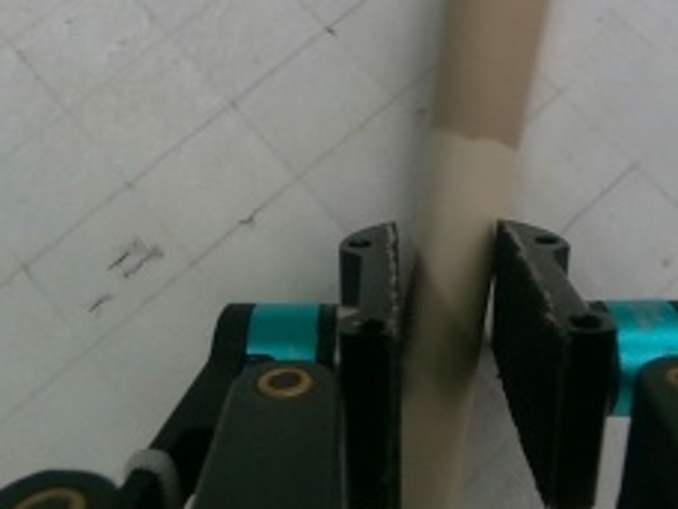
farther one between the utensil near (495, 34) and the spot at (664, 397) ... The utensil near (495, 34).
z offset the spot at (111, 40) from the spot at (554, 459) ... 2.2 inches.
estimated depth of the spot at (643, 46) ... 4.8 inches.
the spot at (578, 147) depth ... 4.6 inches.
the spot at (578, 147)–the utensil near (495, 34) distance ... 1.0 inches.
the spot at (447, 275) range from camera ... 3.6 inches.
